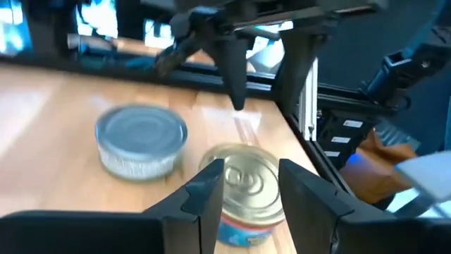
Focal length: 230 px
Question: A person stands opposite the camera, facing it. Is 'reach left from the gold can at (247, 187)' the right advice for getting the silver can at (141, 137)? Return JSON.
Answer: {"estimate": "no"}

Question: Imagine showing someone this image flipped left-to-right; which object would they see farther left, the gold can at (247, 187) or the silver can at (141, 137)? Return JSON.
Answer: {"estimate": "the gold can"}

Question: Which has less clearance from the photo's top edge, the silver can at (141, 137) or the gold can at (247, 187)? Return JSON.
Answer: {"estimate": "the silver can"}

